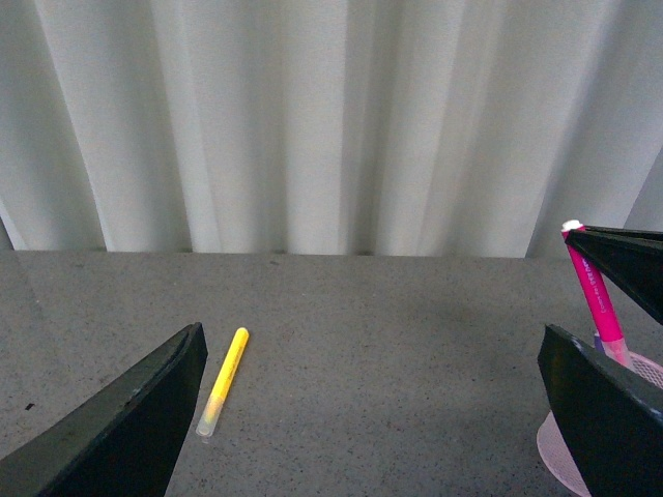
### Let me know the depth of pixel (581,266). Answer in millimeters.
About 243 millimeters.

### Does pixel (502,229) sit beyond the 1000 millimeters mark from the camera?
Nope.

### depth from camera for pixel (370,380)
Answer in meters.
About 0.434 meters.

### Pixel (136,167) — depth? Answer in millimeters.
About 569 millimeters.

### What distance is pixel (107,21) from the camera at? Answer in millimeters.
About 470 millimeters.

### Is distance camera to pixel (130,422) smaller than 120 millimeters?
Yep.

